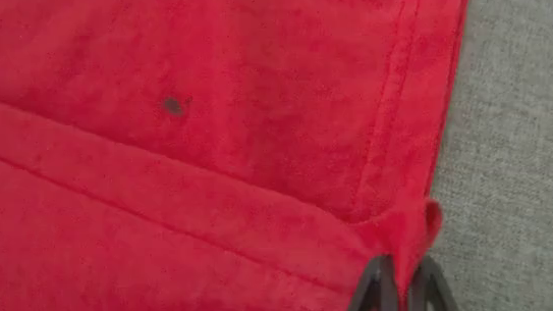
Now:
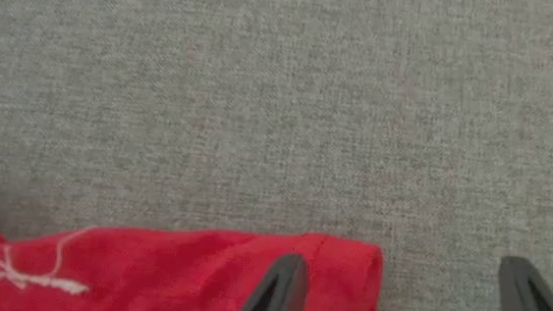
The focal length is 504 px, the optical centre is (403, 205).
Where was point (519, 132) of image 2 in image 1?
out of view
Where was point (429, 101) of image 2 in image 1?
out of view
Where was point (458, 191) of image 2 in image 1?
out of view
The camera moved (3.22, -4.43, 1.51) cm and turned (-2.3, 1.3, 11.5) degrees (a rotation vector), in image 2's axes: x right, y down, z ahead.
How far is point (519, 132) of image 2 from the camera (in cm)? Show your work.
Same point in image 1: out of view, so can't triangulate
Depth by eye: about 15.1 cm
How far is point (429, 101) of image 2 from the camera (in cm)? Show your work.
Same point in image 1: out of view, so can't triangulate
Depth by eye: about 15.2 cm
